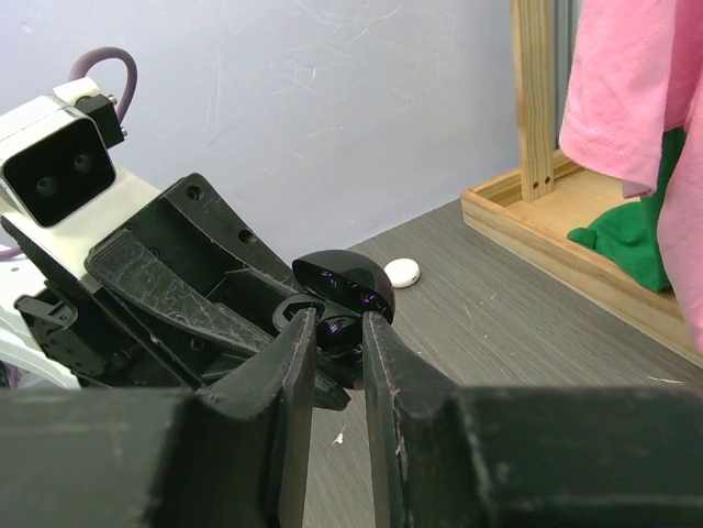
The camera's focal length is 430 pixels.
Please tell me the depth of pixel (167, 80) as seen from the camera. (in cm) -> It's roughly 57 centimetres from the lens.
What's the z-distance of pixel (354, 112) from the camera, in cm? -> Depth: 66 centimetres.
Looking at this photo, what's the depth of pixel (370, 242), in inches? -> Pixel (370, 242) sits about 27 inches away.
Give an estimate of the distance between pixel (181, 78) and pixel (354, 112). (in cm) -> About 25 centimetres, straight-line.
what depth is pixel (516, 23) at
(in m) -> The depth is 0.51 metres.
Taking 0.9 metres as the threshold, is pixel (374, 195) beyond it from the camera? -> No
